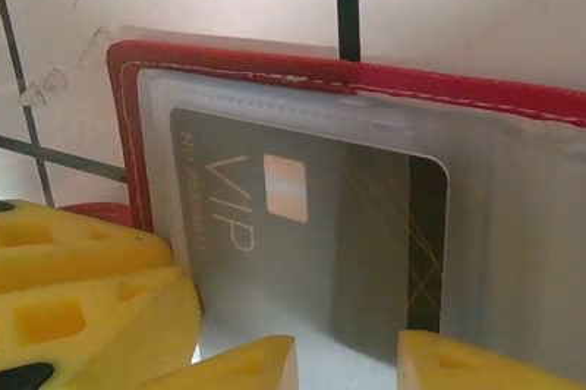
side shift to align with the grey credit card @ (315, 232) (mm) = left: 5
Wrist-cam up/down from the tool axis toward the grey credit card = up
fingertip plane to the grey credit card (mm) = 13
